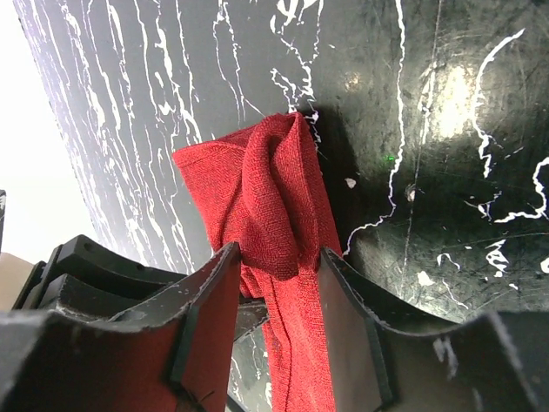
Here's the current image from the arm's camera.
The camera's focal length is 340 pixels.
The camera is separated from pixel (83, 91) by 14.9 in.
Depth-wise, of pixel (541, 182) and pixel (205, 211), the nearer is pixel (541, 182).
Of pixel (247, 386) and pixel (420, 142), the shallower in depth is pixel (420, 142).
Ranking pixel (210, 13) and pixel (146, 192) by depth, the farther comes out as pixel (146, 192).
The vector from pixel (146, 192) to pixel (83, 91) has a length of 5.8 in.
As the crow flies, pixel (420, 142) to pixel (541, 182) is 1.4 in.
